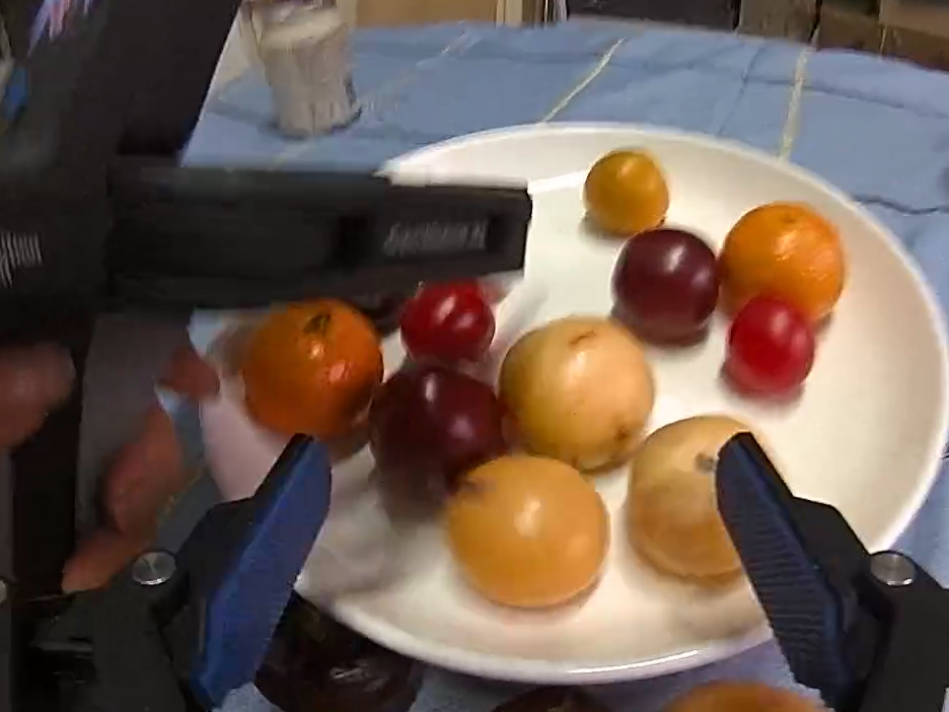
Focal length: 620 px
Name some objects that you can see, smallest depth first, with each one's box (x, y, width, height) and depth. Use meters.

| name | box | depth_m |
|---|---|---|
| yellow round fruit | [446, 455, 163, 154] | 0.141 |
| yellow round fruit | [625, 415, 126, 169] | 0.142 |
| yellow round fruit | [499, 316, 156, 155] | 0.171 |
| red cherry tomato | [724, 295, 91, 102] | 0.188 |
| red cherry tomato | [399, 281, 97, 82] | 0.212 |
| yellow round fruit | [584, 150, 85, 86] | 0.265 |

